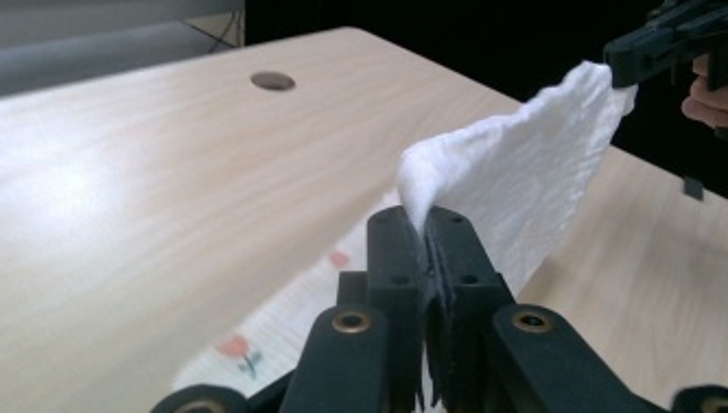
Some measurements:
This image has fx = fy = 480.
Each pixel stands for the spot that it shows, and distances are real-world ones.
Prompt: how far is it the spot at pixel [525, 68] to the spot at pixel [313, 110]
Response: 775 millimeters

Prompt: Estimate the distance between the camera and the spot at pixel [112, 1].
Response: 1471 millimeters

Prompt: am i right that the spot at pixel [313, 110] is further from camera than the spot at pixel [47, 248]
Response: Yes

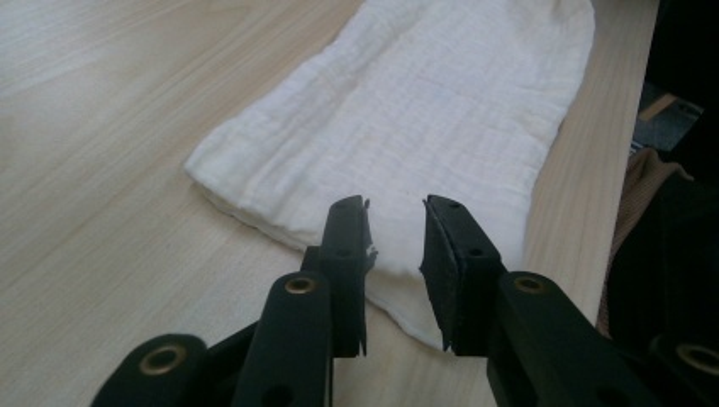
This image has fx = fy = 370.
Prompt: how far is it the spot at pixel [480, 245] to the spot at pixel [580, 22]
Response: 239 millimeters

Prompt: Estimate the distance between the camera and the spot at pixel [222, 24].
Response: 209 millimeters

Prompt: am i right that the spot at pixel [97, 246] is further from camera than the spot at pixel [321, 105]
Response: No

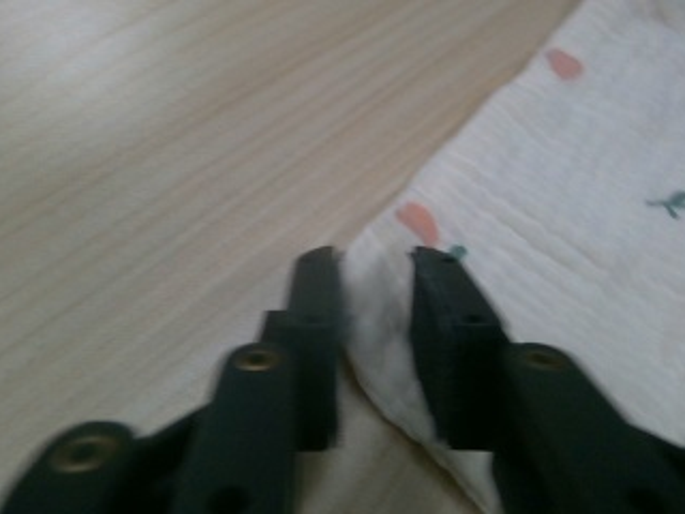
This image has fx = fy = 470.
Prompt: how far is it the spot at pixel [39, 388] to the spot at pixel [138, 91]
Response: 89 millimeters

Prompt: Estimate the distance between the camera and the spot at pixel [611, 298].
Response: 130 millimeters

Prompt: am i right that the spot at pixel [39, 388] is further from camera than the spot at pixel [138, 91]
Response: No

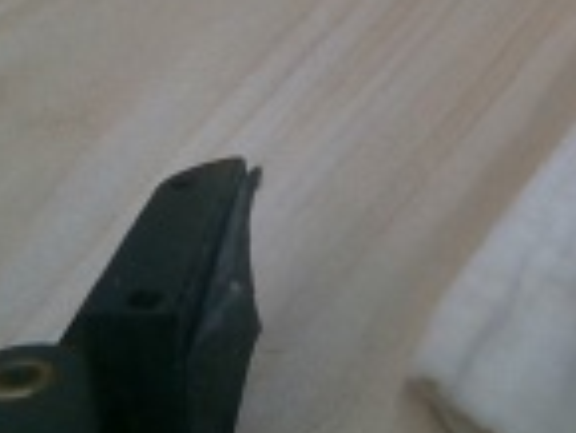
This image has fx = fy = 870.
Prompt: how far is it the spot at pixel [29, 244] to the spot at pixel [160, 73]
Response: 39 millimeters

Prompt: Estimate the distance between the camera and the spot at pixel [506, 299].
Response: 143 millimeters

Prompt: am i right that the spot at pixel [236, 204] is further from camera than the spot at pixel [514, 13]
Response: No

